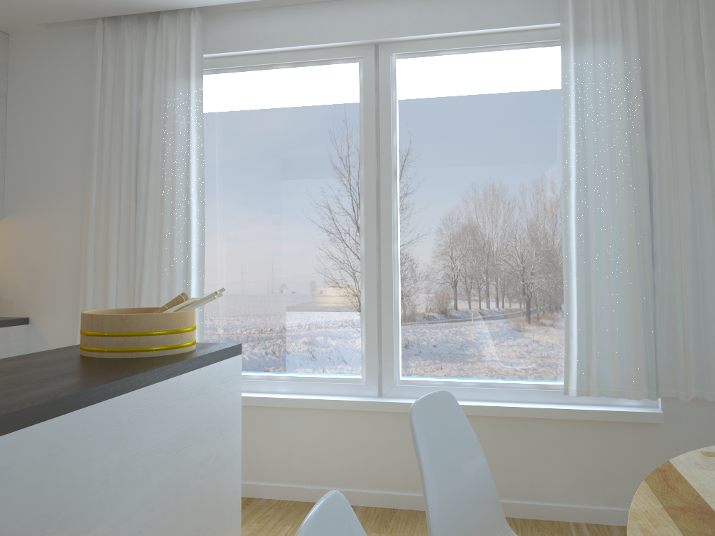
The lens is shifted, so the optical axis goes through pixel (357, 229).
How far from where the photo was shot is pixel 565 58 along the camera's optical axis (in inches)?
122

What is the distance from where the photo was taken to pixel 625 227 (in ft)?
9.58

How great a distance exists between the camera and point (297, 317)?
3438mm

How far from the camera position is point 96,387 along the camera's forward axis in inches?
57.8

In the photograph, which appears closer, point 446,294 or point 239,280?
point 446,294

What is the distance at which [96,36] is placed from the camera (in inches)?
143

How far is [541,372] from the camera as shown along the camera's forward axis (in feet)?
10.3

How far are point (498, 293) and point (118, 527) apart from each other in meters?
2.17

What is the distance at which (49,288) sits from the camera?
3.68 metres

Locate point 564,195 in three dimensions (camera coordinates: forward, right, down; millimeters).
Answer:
(3064, 1027, -165)

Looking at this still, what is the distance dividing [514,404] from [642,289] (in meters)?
0.83

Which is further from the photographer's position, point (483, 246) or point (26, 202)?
point (26, 202)

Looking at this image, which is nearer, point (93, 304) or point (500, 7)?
point (500, 7)

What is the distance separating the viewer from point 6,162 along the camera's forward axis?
3.81 m

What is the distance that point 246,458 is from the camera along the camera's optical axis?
3354mm

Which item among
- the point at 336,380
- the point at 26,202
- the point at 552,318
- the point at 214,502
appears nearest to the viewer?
the point at 214,502

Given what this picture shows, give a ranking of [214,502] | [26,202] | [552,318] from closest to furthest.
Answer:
[214,502]
[552,318]
[26,202]

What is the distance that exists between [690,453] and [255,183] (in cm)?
254

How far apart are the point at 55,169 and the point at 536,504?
3.27 meters

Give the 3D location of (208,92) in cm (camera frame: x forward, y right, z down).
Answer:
(364, -88, -80)

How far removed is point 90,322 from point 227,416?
1.88 ft

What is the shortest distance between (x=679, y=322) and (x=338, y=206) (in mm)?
1779

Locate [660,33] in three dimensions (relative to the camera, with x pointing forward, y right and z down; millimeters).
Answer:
(2967, 1456, -941)
